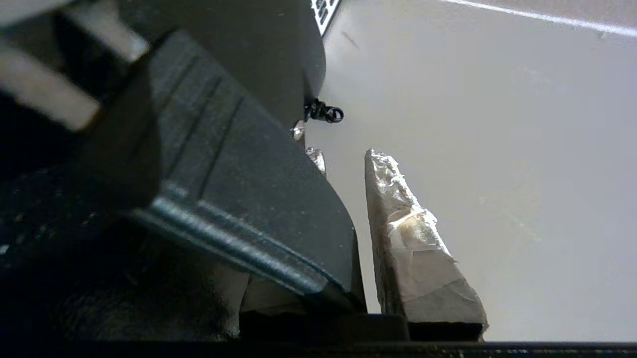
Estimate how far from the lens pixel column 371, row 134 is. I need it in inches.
12.2 in, roughly.
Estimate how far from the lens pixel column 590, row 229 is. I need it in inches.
9.9 in, roughly.
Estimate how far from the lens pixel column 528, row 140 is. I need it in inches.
10.7 in, roughly.
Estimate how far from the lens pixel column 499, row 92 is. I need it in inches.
11.2 in, roughly.
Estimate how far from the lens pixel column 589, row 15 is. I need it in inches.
10.7 in, roughly.
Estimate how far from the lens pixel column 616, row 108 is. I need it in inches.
10.2 in, roughly.
